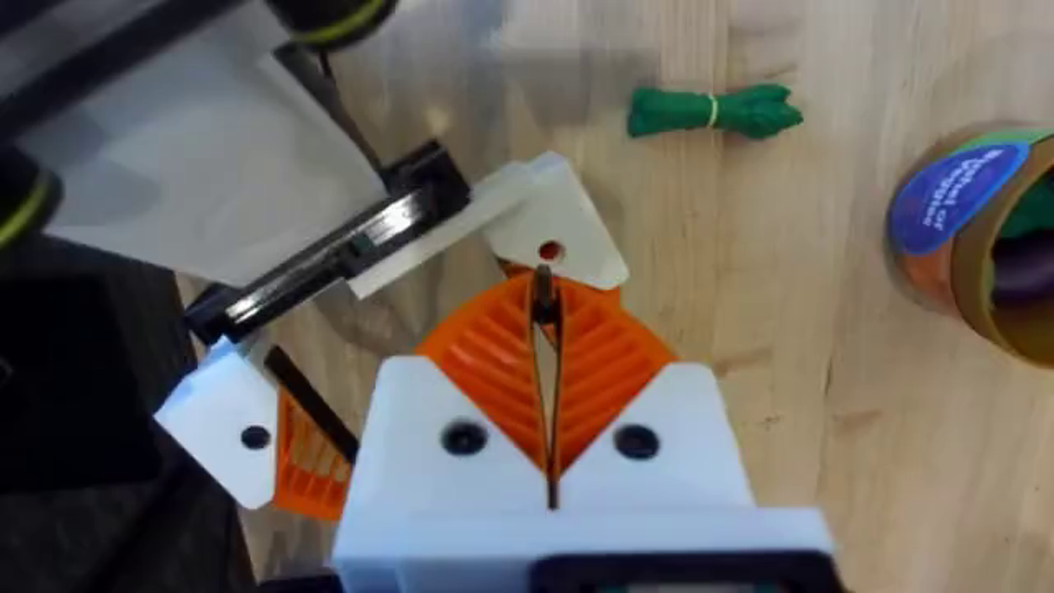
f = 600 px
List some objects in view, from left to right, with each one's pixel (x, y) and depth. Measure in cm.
1. green cloth bundle: [761, 111], 36.1 cm
2. cardboard cylinder container: [970, 228], 33.3 cm

